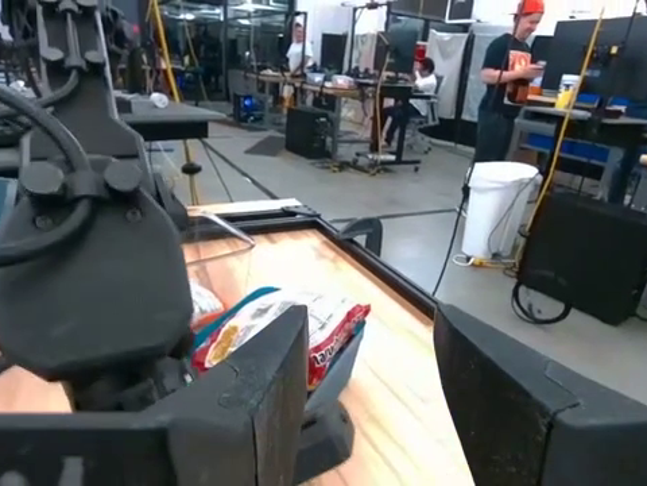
Q1. Which one is less deep in the scene, point (x=530, y=272) or point (x=161, y=105)?
A1. point (x=161, y=105)

Q2. Which one is less deep in the scene, point (x=34, y=285) or point (x=577, y=104)?
A2. point (x=34, y=285)

Q3. Which one is less deep in the scene, point (x=533, y=193) or point (x=628, y=91)?
A3. point (x=628, y=91)

Q4. What is the depth value of point (x=527, y=205)?
A4. 262 cm

Q5. what's the real distance point (x=533, y=193) to point (x=527, y=205)
A5. 8 cm

